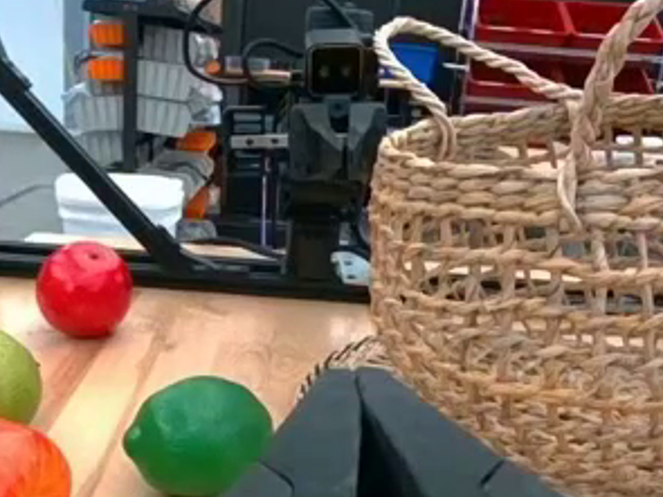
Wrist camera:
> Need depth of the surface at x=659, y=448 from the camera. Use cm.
approximately 37.1 cm
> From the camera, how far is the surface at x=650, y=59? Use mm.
approximately 4295 mm
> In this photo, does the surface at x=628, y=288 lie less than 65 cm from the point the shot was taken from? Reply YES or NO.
YES
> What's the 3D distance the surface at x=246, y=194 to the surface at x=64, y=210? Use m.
approximately 1.482 m
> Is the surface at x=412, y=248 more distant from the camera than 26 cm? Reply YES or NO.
YES
